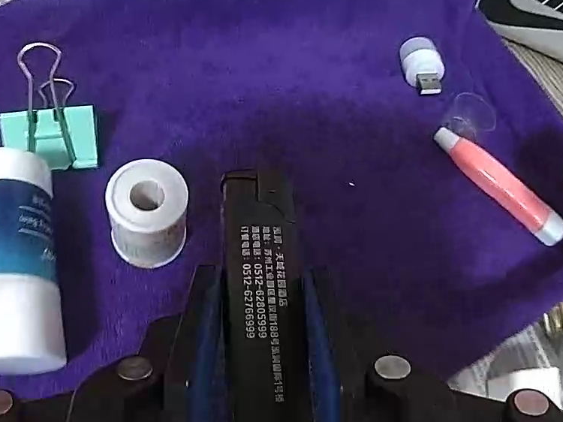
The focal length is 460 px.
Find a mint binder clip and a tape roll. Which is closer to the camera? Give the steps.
Mint binder clip: pixel (50, 130), depth ≈ 17.6 cm
Tape roll: pixel (146, 215), depth ≈ 15.0 cm
Compare the depths: 15.0 < 17.6
Closer: tape roll
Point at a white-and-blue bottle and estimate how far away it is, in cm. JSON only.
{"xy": [10, 256], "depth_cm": 12.8}
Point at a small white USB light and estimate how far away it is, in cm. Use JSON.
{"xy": [420, 61], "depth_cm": 24.3}
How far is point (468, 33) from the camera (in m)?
0.265
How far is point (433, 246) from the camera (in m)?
0.198
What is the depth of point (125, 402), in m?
0.070
